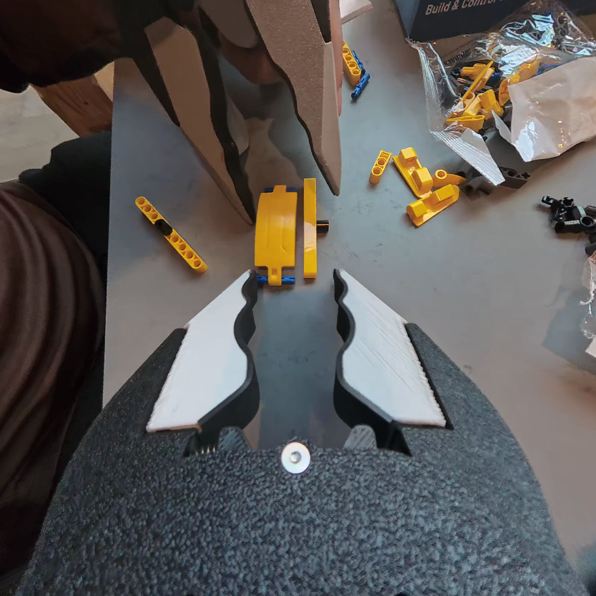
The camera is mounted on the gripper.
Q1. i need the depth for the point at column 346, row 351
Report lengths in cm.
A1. Close to 8.3 centimeters.

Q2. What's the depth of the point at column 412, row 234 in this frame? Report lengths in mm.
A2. Its depth is about 162 millimeters.

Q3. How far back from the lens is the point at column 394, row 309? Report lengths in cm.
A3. Estimated at 15.1 centimeters.

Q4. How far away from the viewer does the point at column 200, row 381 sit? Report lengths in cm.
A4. 7.2 centimeters or so.

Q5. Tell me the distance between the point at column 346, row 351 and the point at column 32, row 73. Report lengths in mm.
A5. About 365 millimeters, straight-line.

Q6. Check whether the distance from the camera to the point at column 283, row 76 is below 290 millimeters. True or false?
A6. true

